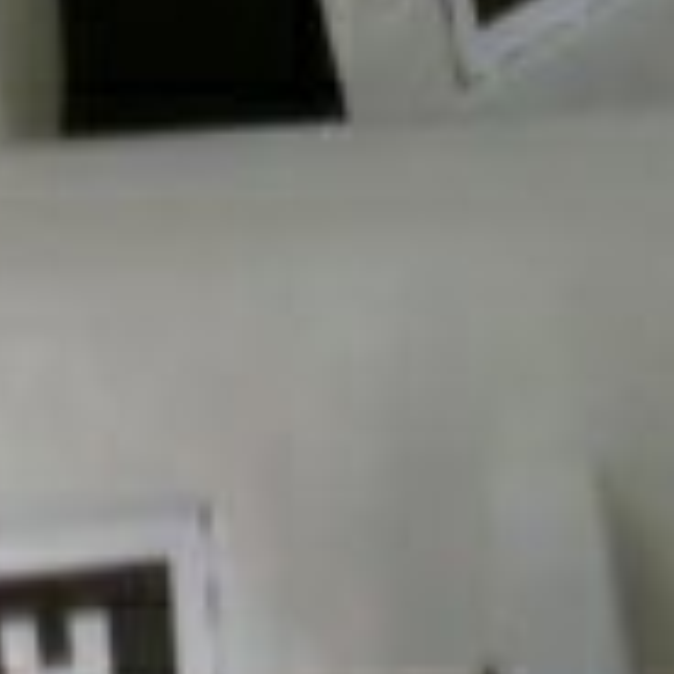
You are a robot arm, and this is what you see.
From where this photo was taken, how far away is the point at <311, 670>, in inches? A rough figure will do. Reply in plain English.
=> The camera is separated from the point at <311, 670> by 3 in.
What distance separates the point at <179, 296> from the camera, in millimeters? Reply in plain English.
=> The z-distance from the camera to the point at <179, 296> is 77 mm.
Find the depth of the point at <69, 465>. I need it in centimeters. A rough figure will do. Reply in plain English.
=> The range from the camera to the point at <69, 465> is 8 cm.
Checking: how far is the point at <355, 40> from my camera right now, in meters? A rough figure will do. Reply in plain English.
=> The depth of the point at <355, 40> is 0.12 m.
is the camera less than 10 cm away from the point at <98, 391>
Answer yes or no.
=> Yes
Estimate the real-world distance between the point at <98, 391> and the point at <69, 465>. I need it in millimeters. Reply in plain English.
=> The 3D distance between the point at <98, 391> and the point at <69, 465> comes to 4 mm.
